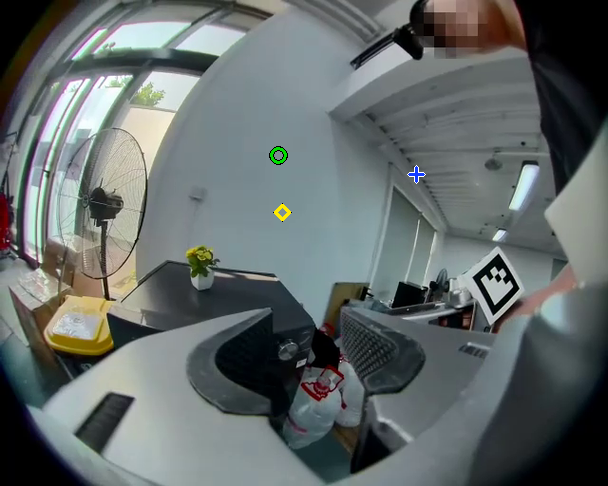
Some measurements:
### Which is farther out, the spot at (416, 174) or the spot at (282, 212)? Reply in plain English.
Measured from the camera, the farther of the spot at (416, 174) and the spot at (282, 212) is the spot at (416, 174).

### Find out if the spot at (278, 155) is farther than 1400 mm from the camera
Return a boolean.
false

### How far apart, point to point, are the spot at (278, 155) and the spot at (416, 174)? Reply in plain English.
The 3D distance between the spot at (278, 155) and the spot at (416, 174) comes to 2408 mm.

